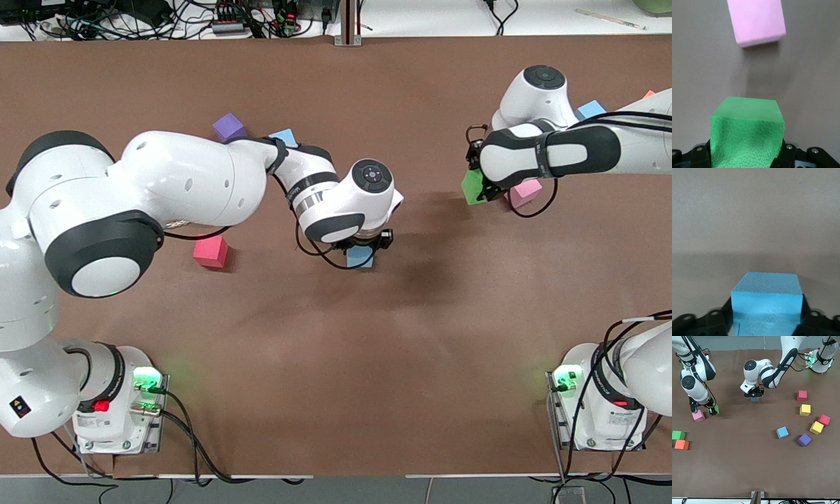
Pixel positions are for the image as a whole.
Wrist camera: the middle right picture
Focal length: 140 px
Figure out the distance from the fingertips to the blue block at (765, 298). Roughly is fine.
My estimate: 6 cm.
